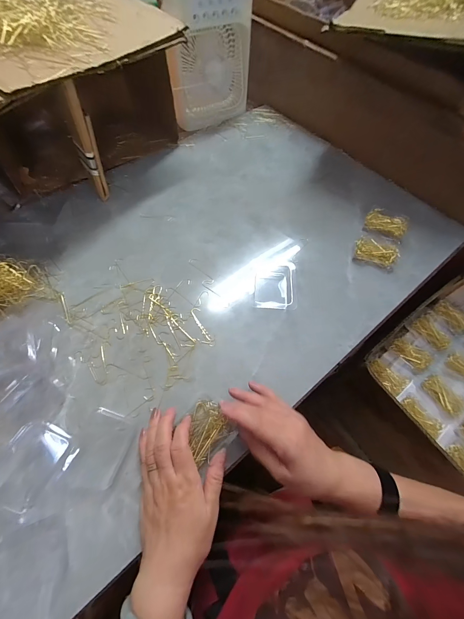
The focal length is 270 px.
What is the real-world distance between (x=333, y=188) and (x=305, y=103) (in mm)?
282

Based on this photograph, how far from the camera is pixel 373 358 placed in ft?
1.80

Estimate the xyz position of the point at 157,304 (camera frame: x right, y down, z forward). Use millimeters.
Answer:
(-120, -8, 426)

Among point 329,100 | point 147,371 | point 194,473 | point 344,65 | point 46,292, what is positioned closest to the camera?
point 194,473

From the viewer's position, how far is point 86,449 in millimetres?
331

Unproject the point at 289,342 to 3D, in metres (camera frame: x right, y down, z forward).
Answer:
(0.086, 0.049, 0.398)

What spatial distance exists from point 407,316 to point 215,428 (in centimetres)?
41.8

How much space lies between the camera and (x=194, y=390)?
0.36 m

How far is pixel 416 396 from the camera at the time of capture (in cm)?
51.3

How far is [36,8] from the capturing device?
1.217 feet

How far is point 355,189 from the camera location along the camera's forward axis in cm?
58.2

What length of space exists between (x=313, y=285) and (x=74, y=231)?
0.45 m

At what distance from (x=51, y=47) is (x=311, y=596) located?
0.70 m

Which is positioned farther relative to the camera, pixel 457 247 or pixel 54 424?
pixel 457 247

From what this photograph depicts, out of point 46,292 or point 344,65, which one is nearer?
point 46,292

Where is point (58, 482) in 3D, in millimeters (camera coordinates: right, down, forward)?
(-206, 205, 314)

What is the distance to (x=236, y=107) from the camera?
0.72 m

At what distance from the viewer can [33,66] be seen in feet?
1.15

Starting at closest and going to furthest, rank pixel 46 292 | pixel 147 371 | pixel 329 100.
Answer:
pixel 147 371
pixel 46 292
pixel 329 100

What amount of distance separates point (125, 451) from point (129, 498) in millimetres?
49

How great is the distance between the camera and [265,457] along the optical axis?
291 millimetres

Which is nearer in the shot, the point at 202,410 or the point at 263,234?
the point at 202,410

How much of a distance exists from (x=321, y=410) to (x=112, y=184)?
764 millimetres
